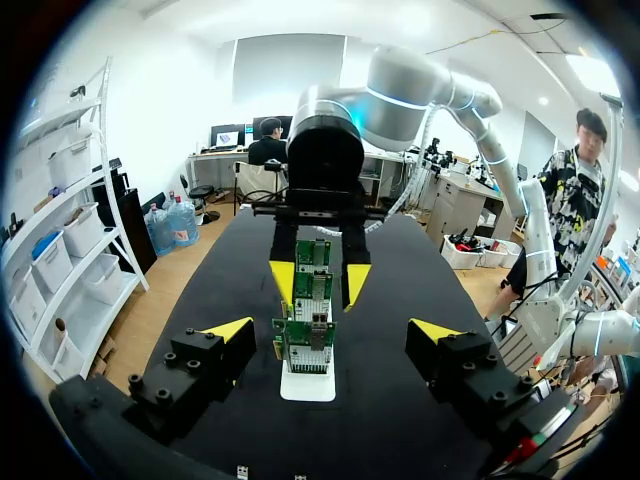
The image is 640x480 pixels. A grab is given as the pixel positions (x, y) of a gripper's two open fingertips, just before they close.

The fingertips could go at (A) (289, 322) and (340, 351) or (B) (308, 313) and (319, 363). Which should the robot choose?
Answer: B

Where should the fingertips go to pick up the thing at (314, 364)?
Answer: [[267, 327], [341, 343]]

